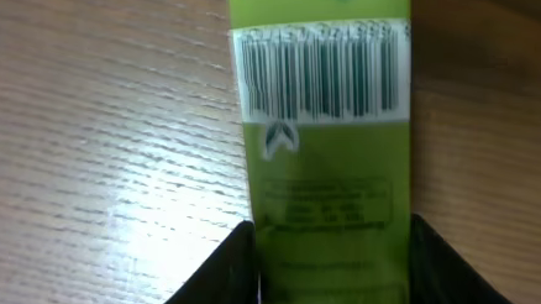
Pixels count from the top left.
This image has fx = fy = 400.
Question: How far should the jaws open to grab the black barcode?
Answer: Roughly 0.020 m.

Question: What is the real-world size of the black barcode at its longest?
Answer: Roughly 0.036 m.

